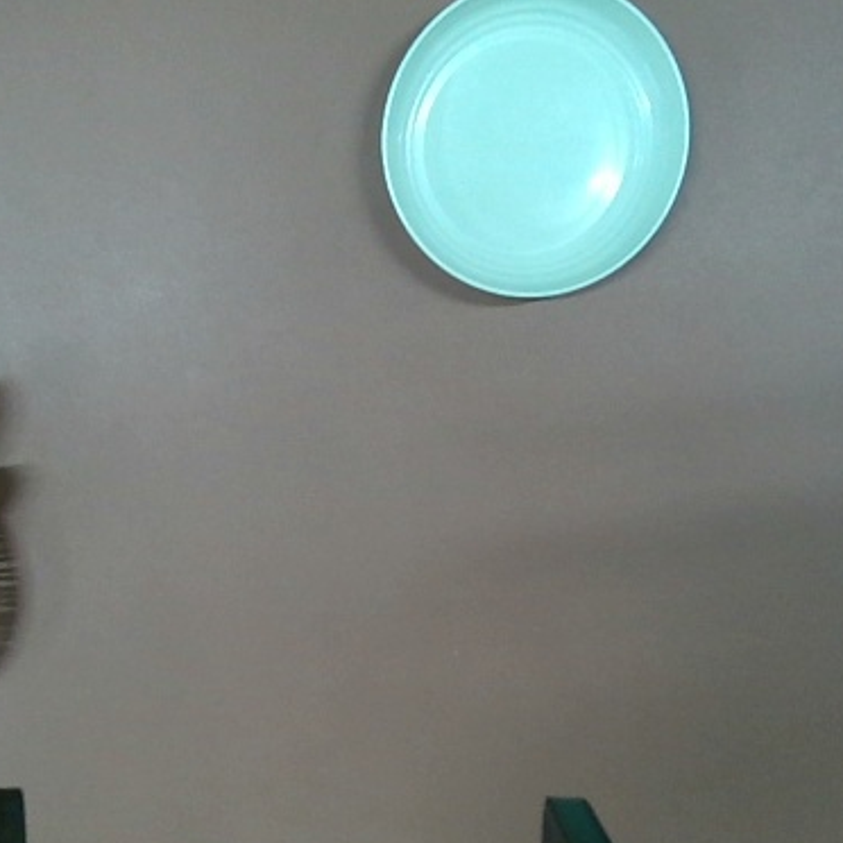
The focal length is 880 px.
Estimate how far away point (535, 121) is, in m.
0.58
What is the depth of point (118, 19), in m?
0.58
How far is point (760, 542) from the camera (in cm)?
63.8
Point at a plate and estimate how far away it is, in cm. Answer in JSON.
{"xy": [538, 114], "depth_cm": 58.2}
